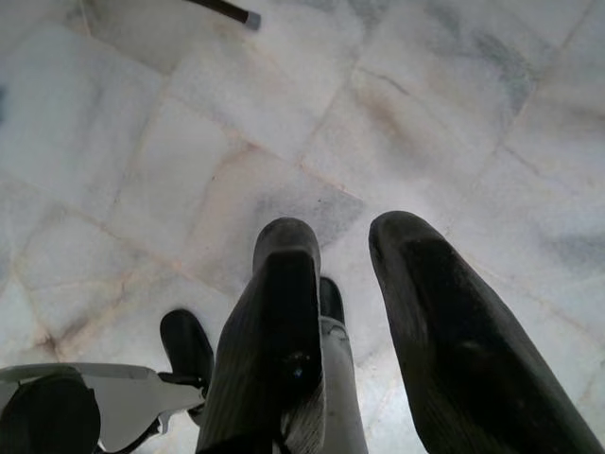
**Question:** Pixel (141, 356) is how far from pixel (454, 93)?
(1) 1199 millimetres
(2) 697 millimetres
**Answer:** (2) 697 millimetres

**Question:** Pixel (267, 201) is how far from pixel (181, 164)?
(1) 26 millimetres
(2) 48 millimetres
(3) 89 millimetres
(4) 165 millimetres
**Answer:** (4) 165 millimetres

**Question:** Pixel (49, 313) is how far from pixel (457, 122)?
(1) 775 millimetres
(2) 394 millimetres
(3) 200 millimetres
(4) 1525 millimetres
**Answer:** (1) 775 millimetres

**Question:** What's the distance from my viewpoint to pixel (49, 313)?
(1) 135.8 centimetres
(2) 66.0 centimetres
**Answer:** (2) 66.0 centimetres

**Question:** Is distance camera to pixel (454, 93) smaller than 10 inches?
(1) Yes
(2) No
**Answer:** (2) No

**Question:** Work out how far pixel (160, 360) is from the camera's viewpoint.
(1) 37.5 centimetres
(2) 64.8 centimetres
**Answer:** (2) 64.8 centimetres

